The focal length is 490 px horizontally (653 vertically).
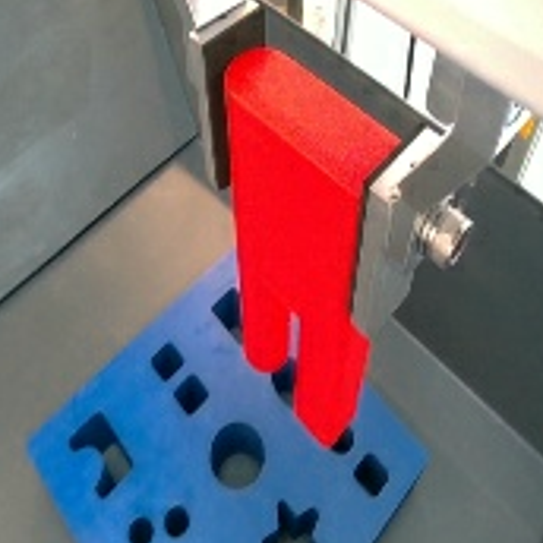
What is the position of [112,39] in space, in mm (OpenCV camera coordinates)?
(-179, -195, 570)

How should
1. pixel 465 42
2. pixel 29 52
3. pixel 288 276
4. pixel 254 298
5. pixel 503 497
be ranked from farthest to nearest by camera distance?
pixel 29 52, pixel 503 497, pixel 254 298, pixel 288 276, pixel 465 42

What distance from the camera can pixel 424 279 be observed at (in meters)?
0.46

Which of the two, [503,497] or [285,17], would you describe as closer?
[503,497]

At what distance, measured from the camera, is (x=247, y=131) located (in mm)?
134

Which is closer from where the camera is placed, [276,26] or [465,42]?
[465,42]

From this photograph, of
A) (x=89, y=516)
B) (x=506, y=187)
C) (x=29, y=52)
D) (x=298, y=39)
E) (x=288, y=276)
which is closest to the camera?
(x=288, y=276)

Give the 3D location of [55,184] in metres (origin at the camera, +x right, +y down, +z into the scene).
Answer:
(-0.230, -0.069, 0.532)

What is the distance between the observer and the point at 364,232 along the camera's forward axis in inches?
4.58

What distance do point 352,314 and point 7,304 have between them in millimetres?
468

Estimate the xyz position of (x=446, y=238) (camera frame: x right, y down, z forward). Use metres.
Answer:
(0.038, -0.005, 0.105)

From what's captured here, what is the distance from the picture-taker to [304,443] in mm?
386

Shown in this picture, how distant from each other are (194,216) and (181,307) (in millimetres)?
138

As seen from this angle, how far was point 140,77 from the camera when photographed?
0.58m

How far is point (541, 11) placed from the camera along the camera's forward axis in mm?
63

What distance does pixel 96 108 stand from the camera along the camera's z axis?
0.56m

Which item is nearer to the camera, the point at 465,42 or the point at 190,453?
the point at 465,42

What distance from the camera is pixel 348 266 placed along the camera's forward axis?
127mm

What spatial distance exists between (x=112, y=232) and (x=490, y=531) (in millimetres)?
439

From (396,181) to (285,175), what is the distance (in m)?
0.03

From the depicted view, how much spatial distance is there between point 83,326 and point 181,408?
153mm

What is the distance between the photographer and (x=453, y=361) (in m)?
0.47

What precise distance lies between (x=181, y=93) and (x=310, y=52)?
19.4cm
